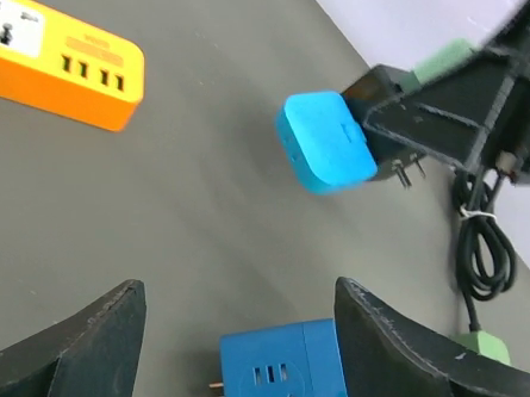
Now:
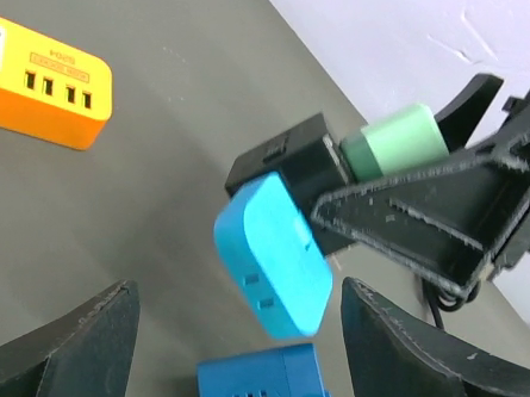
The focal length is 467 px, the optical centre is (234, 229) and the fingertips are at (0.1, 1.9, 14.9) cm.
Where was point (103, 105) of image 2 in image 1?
[134, 88]
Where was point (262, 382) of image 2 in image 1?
[282, 355]
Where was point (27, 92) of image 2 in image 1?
[64, 75]
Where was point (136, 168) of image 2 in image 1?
[166, 150]
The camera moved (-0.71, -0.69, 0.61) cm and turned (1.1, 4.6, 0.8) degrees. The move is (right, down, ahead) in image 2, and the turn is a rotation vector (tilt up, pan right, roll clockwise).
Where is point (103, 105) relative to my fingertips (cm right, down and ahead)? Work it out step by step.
Same point in image 1: (134, 88)
Lens distortion: small, but there's too little parallax to triangulate reliably
Depth by eye ~ 27.1 cm
Right of the camera = (x - centre x) * depth / focal length = (103 - 234) * 27.1 / 467 = -7.6 cm
Down from the camera = (y - centre y) * depth / focal length = (105 - 229) * 27.1 / 467 = -7.2 cm
From the fingertips = (right, down, depth) - fingertips = (-7.6, -7.2, 27.1) - (0.1, 1.9, 14.9) = (-7.7, -9.1, 12.2) cm
If I closed now, would that point be between the fingertips? no
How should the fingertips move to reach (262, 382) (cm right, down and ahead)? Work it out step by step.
Same point in image 1: (282, 355)
Lens distortion: small
Corrected for the turn = (282, 355) rotated by (-1.1, -4.6, -0.8) degrees = (246, 364)
Parallax in y = 364 - 382 = -18 px
Pixels from centre = 364 - 229 = 135 px
Depth = (focal length * move down - pixels from centre * move ahead) / parallax = (467 * (-0.69) - 135 * 0.61) / (-18) = (-322.23 - 82.35) / (-18) = -404.58 / (-18) = 22.5 cm
Right of the camera = (x - centre x) * depth / focal length = (262 - 234) * 22.5 / 467 = 1.3 cm
Down from the camera = (y - centre y) * depth / focal length = (382 - 229) * 22.5 / 467 = 7.4 cm
From the fingertips = (right, down, depth) - fingertips = (1.3, 7.4, 22.5) - (0.1, 1.9, 14.9) = (1.2, 5.5, 7.6) cm
If I closed now, would that point be between the fingertips? no
